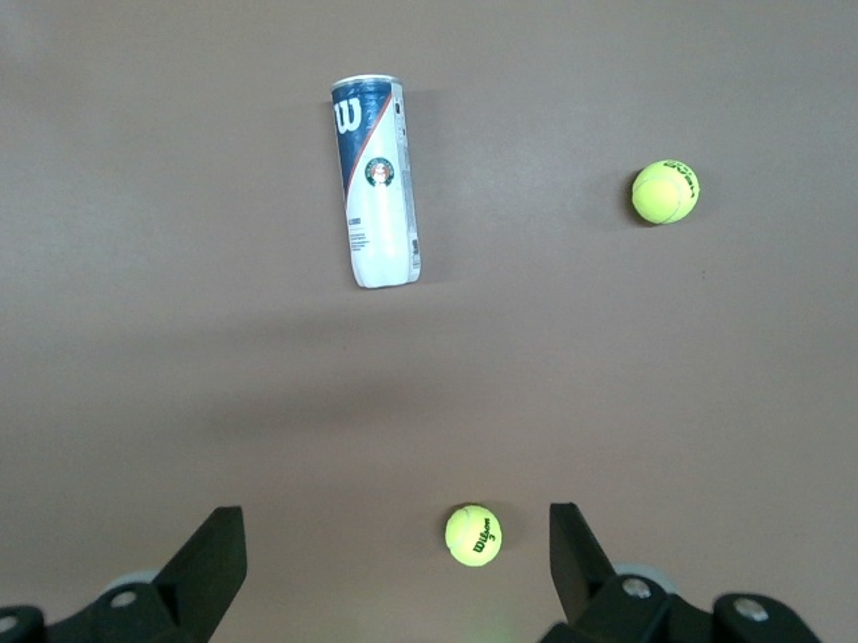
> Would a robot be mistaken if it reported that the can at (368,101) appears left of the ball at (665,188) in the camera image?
no
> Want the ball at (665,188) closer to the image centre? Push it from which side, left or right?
right
